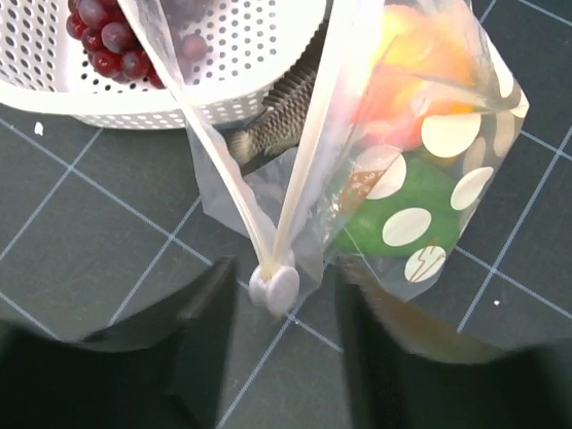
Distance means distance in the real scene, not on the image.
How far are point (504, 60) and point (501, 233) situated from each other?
145 millimetres

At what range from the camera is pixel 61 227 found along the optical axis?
315 mm

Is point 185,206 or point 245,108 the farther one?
point 185,206

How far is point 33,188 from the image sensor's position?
1.064 feet

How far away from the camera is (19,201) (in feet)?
1.059

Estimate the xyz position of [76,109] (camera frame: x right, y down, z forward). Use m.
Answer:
(-0.125, -0.062, 0.241)

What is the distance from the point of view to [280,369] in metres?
0.281

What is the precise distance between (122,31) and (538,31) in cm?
33.0

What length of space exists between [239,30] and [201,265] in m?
0.199

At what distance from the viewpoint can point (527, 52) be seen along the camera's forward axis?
326 mm

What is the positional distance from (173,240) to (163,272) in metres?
0.025

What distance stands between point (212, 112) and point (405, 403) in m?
0.249

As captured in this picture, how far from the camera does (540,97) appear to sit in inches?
12.46

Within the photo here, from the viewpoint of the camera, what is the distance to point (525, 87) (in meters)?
0.319

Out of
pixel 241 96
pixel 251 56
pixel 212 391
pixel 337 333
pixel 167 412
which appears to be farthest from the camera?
pixel 251 56

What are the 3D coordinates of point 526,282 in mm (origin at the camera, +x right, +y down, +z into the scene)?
(173, 49, 285)

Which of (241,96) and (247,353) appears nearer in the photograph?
(241,96)

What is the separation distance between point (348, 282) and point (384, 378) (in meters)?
0.054

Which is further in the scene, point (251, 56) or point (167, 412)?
point (251, 56)

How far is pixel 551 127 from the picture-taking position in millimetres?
310

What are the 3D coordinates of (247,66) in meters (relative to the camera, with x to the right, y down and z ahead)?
(-0.032, -0.122, 0.334)

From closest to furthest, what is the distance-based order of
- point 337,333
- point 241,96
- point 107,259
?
point 241,96 < point 337,333 < point 107,259

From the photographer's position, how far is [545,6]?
1.098 feet
